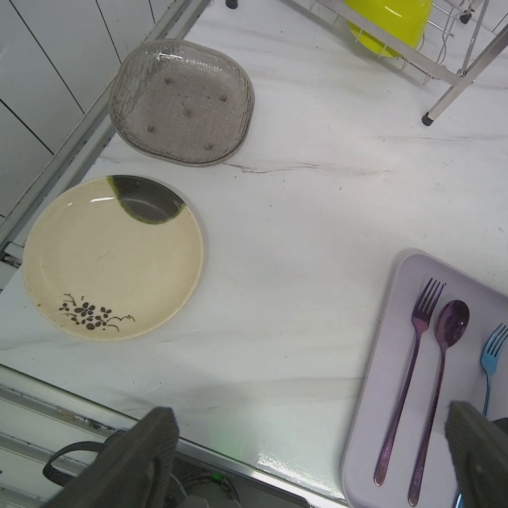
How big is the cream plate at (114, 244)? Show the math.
Actual span ≈ 14.9 cm
Edge pixels: (113, 176), (113, 340)
Apparent span = 340 - 176 = 164 px
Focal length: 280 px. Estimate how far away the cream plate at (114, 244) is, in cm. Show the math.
Distance from the camera = focal length · actual span / apparent span = 280 · 14.9 / 164 = 25.4 cm
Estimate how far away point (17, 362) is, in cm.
24.7
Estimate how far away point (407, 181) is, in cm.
38.1
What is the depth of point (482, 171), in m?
0.416
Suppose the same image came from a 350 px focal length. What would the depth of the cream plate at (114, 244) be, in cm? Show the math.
Distance from the camera = focal length · actual span / apparent span = 350 · 14.9 / 164 = 31.8 cm
